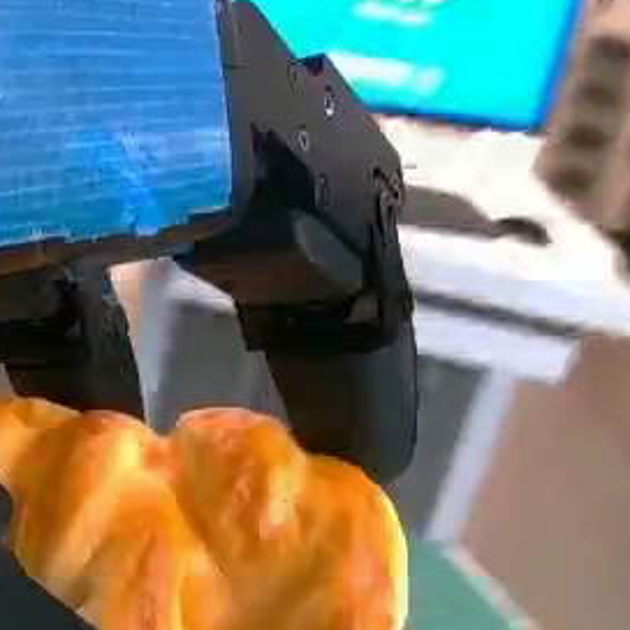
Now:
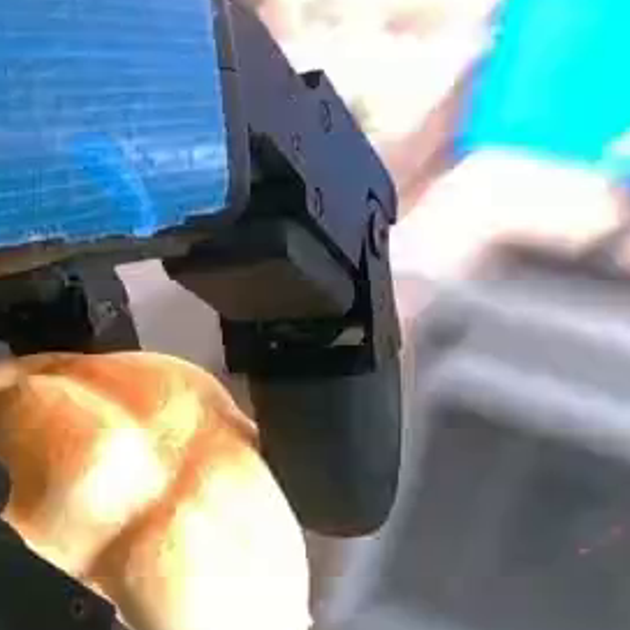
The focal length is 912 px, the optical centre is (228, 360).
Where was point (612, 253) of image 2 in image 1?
hidden
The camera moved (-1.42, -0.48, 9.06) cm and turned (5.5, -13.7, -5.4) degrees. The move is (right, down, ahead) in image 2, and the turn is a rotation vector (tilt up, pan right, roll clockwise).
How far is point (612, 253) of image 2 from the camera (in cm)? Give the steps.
Match in image 1: hidden, so can't triangulate
Depth ≈ 118.2 cm
